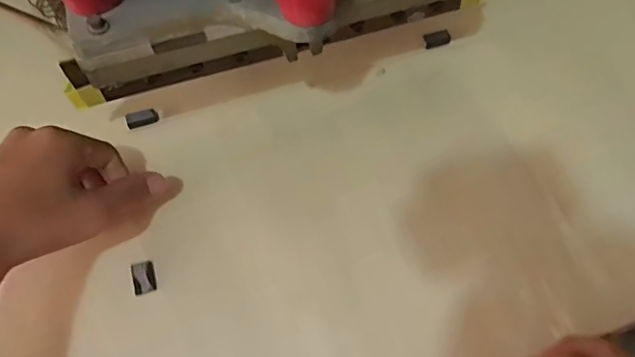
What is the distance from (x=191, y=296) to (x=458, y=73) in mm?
284

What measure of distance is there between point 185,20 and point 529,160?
267mm

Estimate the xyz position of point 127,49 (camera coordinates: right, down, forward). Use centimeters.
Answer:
(-11.1, -7.5, 30.4)

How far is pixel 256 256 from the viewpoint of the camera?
367 millimetres

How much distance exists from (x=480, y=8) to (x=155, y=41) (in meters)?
0.304

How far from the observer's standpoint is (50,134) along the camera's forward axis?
325 mm

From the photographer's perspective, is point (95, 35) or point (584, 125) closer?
point (95, 35)

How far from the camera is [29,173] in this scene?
0.304 metres

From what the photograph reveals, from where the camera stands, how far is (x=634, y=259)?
0.352 m

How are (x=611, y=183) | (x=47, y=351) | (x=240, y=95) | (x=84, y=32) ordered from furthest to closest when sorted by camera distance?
1. (x=240, y=95)
2. (x=611, y=183)
3. (x=47, y=351)
4. (x=84, y=32)

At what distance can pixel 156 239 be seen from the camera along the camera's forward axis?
14.77 inches

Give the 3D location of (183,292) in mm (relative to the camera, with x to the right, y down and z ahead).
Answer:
(-93, 80, 356)

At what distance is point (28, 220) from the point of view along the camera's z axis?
29.1 centimetres

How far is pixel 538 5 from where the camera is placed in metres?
0.479

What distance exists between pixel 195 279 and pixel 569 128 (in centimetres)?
31.0

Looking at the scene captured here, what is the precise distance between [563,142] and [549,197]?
0.166 feet

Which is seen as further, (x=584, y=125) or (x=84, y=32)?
(x=584, y=125)

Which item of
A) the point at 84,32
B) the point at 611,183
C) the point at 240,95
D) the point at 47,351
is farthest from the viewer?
the point at 240,95

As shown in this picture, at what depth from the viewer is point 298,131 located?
1.349 feet

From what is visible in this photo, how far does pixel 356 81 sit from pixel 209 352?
0.801ft

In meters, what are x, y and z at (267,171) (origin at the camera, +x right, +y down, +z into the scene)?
(-0.038, -0.005, 0.395)

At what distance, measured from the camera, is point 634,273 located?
34.6 cm

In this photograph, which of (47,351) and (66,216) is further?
(47,351)
